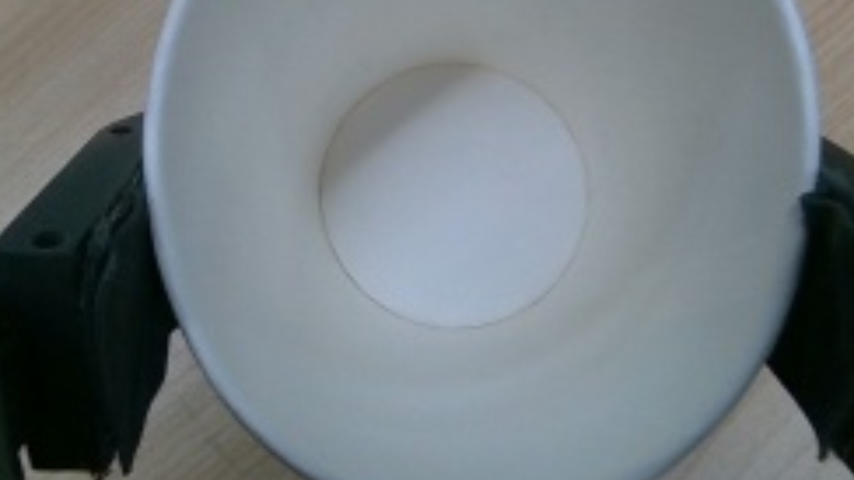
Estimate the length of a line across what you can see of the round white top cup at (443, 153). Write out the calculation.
Real span ~ 7.0 cm
Endpoints: (152, 100), (800, 218)
Span in pixels = sqrt((800 - 152)**2 + (218 - 100)**2) = 659 px
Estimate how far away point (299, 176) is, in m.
0.130
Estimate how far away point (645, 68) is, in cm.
10.1
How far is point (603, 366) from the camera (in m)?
0.092
